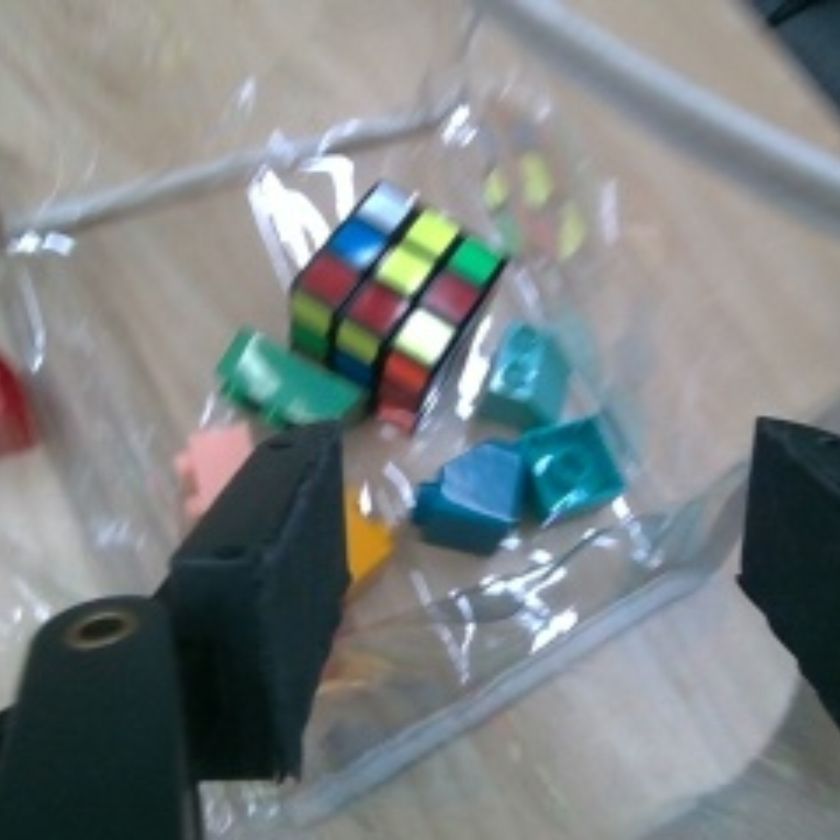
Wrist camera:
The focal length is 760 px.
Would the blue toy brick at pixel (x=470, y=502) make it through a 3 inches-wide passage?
yes
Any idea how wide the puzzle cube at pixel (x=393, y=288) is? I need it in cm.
Best guess: 5.5 centimeters.
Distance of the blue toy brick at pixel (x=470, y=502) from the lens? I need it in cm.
It's roughly 25.9 centimeters from the lens.
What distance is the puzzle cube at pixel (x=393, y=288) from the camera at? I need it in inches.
Roughly 10.0 inches.
